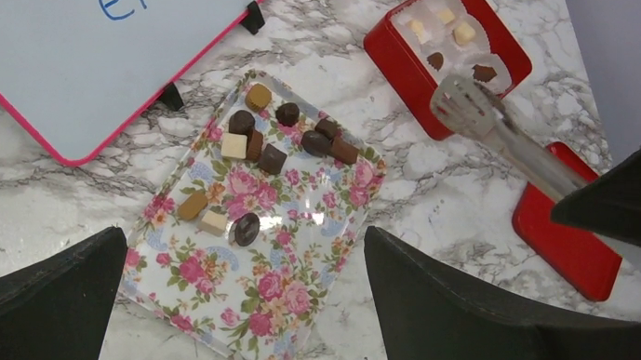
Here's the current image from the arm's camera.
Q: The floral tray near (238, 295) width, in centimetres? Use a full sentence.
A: For the floral tray near (238, 295), the width is 21.3 centimetres.
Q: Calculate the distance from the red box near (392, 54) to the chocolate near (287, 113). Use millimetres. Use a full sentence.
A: The estimated distance from the chocolate near (287, 113) to the red box near (392, 54) is 175 millimetres.
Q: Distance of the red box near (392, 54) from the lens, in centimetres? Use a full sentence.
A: The red box near (392, 54) lies at roughly 52.9 centimetres from the camera.
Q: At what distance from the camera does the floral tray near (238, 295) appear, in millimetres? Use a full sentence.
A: Seen from the camera, the floral tray near (238, 295) lies at a depth of 423 millimetres.
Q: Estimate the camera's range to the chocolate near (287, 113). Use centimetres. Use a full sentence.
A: The distance from the camera to the chocolate near (287, 113) is 47.6 centimetres.
